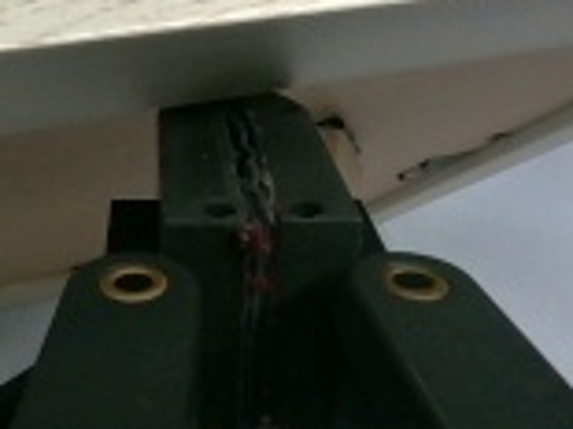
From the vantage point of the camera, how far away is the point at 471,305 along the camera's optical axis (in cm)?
7.4

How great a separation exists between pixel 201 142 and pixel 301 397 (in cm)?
3.0

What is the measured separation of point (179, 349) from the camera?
0.06 meters

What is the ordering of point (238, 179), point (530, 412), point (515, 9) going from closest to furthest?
point (530, 412)
point (238, 179)
point (515, 9)

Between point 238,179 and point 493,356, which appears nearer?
point 493,356

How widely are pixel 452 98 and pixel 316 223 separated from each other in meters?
0.12

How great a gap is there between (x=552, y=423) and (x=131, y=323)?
3.2cm

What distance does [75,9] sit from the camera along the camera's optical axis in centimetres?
7.5

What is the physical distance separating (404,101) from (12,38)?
11.9cm

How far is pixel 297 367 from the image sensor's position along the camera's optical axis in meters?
0.09

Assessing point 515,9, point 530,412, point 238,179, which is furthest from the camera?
point 515,9

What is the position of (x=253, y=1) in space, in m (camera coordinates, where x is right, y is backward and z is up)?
(-0.004, -0.086, 0.023)

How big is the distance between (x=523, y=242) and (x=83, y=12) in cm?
27.5

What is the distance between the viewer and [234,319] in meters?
0.08

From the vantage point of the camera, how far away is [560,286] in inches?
12.52

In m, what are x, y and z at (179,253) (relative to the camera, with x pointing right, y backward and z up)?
(-0.011, -0.081, -0.004)

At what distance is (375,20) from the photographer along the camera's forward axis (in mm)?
113

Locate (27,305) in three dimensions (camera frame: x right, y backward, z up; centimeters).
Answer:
(-8.2, -24.8, -2.9)

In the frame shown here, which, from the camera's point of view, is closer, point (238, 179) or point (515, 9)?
point (238, 179)

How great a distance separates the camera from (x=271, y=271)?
0.269 feet

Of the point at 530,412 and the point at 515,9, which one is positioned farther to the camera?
the point at 515,9

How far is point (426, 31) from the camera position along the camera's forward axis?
12.3 centimetres
